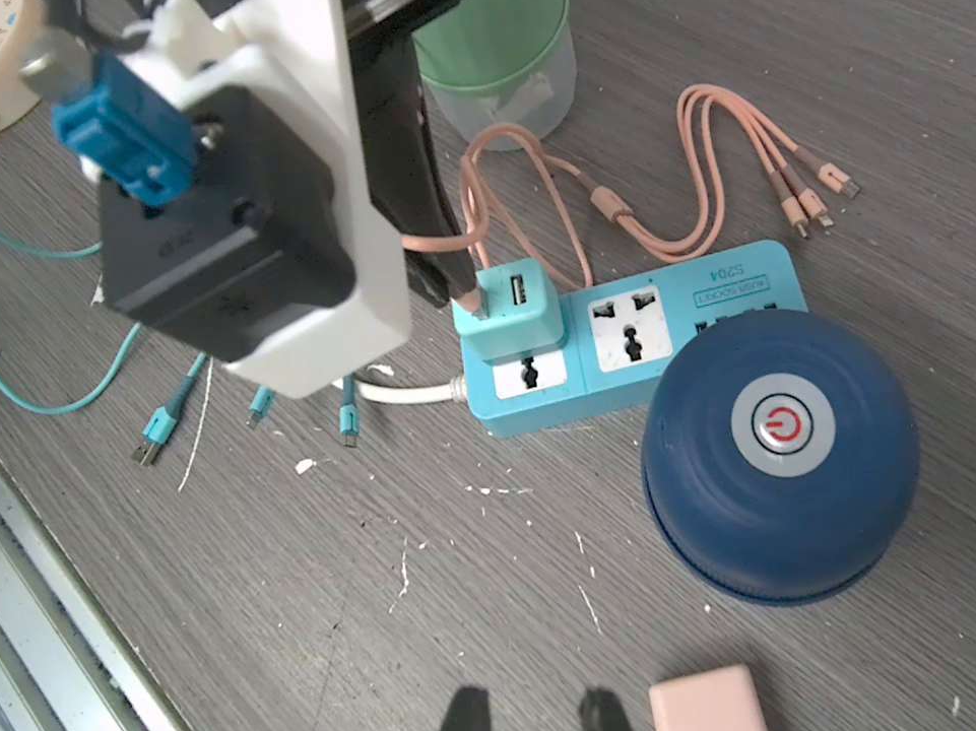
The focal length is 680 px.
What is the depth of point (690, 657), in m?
0.288
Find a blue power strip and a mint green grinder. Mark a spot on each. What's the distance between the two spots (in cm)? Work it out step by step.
Blue power strip: at (634, 320), depth ≈ 31.1 cm
Mint green grinder: at (498, 58), depth ≈ 32.8 cm
Offset in the image plane ≈ 13.4 cm
Depth offset = 32.8 − 31.1 = 1.7 cm
Distance = √(offset in the image plane² + depth offset²) = √(13.4² + 1.7²) = 13.5 cm
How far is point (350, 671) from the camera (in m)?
0.317
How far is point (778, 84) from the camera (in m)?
0.378
